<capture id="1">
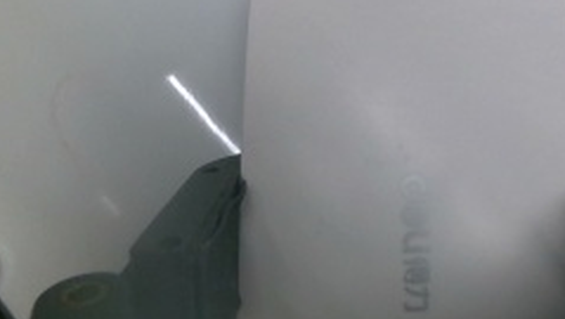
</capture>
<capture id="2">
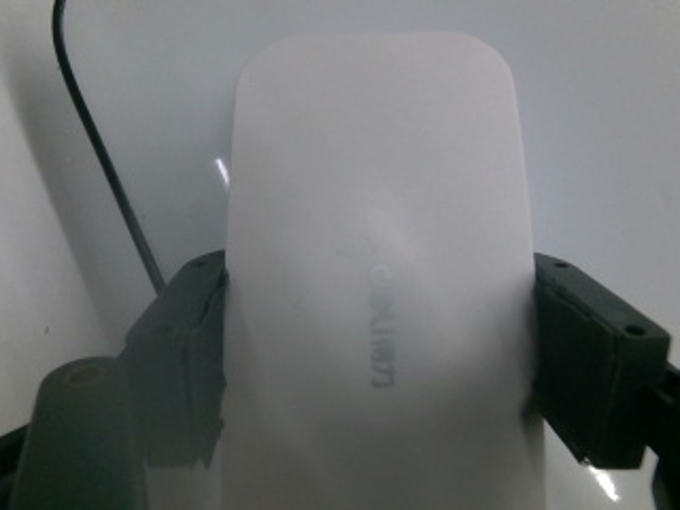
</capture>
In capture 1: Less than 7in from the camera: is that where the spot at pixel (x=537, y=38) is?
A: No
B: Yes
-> B
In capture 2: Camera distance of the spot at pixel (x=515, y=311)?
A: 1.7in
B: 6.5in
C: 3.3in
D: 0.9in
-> C
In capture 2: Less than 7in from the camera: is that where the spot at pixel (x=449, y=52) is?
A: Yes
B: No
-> A
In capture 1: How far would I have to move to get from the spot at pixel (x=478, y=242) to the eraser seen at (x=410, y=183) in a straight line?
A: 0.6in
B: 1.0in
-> A
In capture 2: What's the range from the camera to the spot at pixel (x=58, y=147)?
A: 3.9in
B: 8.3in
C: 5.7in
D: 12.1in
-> C
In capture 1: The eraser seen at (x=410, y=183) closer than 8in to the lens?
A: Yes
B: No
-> A
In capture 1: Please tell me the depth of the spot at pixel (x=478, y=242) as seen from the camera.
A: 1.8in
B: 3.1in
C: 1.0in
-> B
